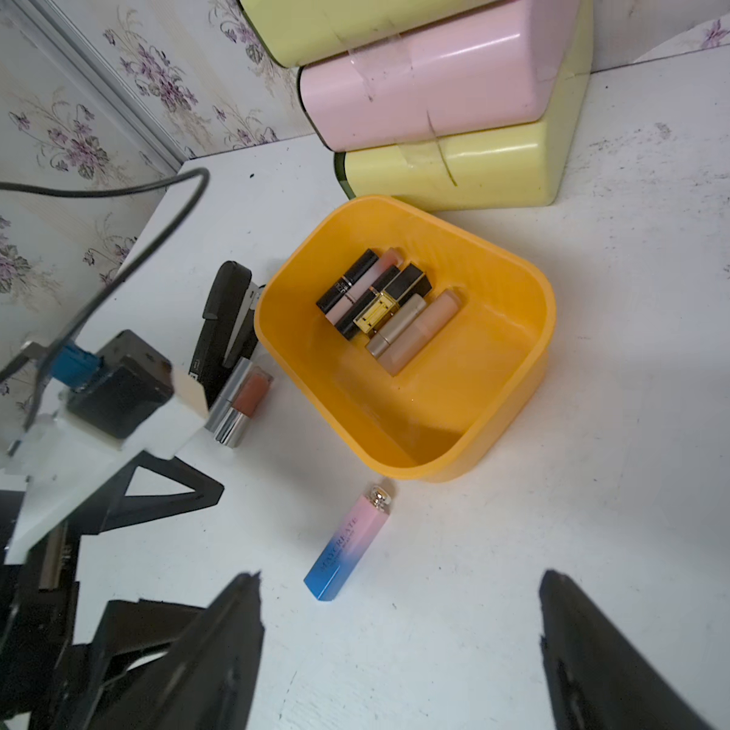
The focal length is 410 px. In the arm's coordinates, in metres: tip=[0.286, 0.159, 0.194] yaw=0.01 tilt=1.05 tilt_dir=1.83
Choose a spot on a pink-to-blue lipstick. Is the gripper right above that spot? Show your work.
Pink-to-blue lipstick: at (349, 549)
Spot straight below the gripper: (520, 613)
Offset right in the picture ≈ -0.110 m
Offset up in the picture ≈ 0.036 m
Picture right, in the arm's axes = (cos(yaw), sin(yaw)) = (cos(0.01), sin(0.01)) = (1.000, 0.010)
Picture up, in the arm's axes = (-sin(yaw), cos(yaw)) = (-0.010, 1.000)
Move = offset right × picture right + offset up × picture up = -0.110 × (1.000, 0.010) + 0.036 × (-0.010, 1.000) = (-0.110, 0.035) m
Target = tip + move = (0.286, 0.159) + (-0.110, 0.035) = (0.176, 0.194) m
Distance to move = √((-0.110)² + 0.035²) = 0.115 m
Lined up (within 0.02 m)? 0.115 ≥ 0.02, so no
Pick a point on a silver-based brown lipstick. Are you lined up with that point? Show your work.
Silver-based brown lipstick: at (241, 401)
Spot straight below the gripper: (520, 613)
Offset right in the picture ≈ -0.238 m
Offset up in the picture ≈ 0.165 m
Picture right, in the arm's axes = (cos(yaw), sin(yaw)) = (cos(0.01), sin(0.01)) = (1.000, 0.010)
Picture up, in the arm's axes = (-sin(yaw), cos(yaw)) = (-0.010, 1.000)
Move = offset right × picture right + offset up × picture up = -0.238 × (1.000, 0.010) + 0.165 × (-0.010, 1.000) = (-0.240, 0.163) m
Target = tip + move = (0.286, 0.159) + (-0.240, 0.163) = (0.046, 0.322) m
Distance to move = √((-0.240)² + 0.163²) = 0.290 m
Lined up (within 0.02 m)? 0.290 ≥ 0.02, so no
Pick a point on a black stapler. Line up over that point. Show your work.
Black stapler: at (222, 323)
Spot straight below the gripper: (520, 613)
Offset right in the picture ≈ -0.259 m
Offset up in the picture ≈ 0.241 m
Picture right, in the arm's axes = (cos(yaw), sin(yaw)) = (cos(0.01), sin(0.01)) = (1.000, 0.010)
Picture up, in the arm's axes = (-sin(yaw), cos(yaw)) = (-0.010, 1.000)
Move = offset right × picture right + offset up × picture up = -0.259 × (1.000, 0.010) + 0.241 × (-0.010, 1.000) = (-0.261, 0.238) m
Target = tip + move = (0.286, 0.159) + (-0.261, 0.238) = (0.025, 0.397) m
Distance to move = √((-0.261)² + 0.238²) = 0.353 m
Already lined up (within 0.02 m)? 0.353 ≥ 0.02, so no
